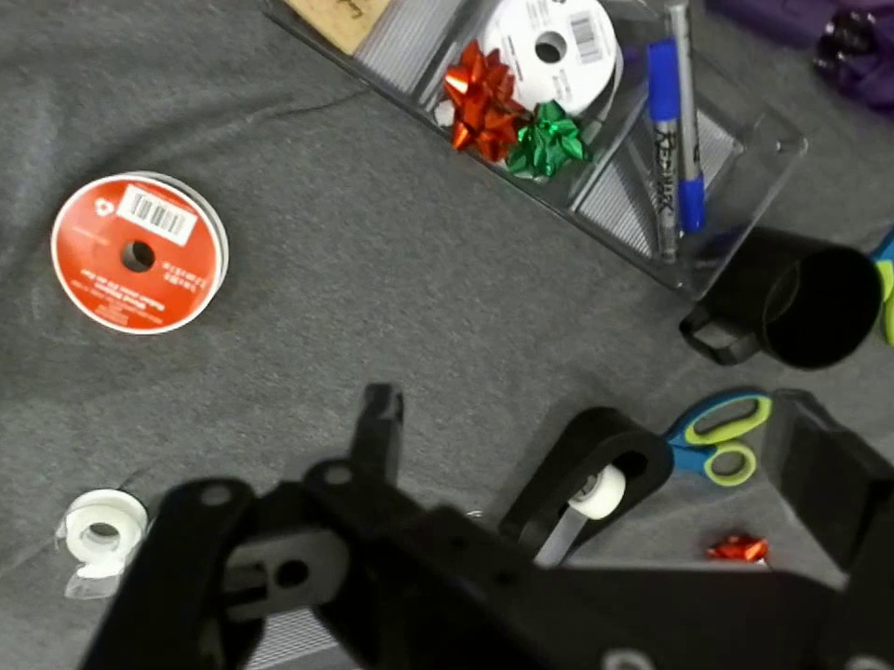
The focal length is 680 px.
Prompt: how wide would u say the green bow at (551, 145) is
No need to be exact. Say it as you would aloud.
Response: Two inches.

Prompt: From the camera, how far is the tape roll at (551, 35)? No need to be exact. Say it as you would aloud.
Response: Seventeen inches.

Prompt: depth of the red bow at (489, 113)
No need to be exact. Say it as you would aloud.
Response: Sixteen inches.

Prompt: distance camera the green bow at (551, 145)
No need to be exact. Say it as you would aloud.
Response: Sixteen inches.

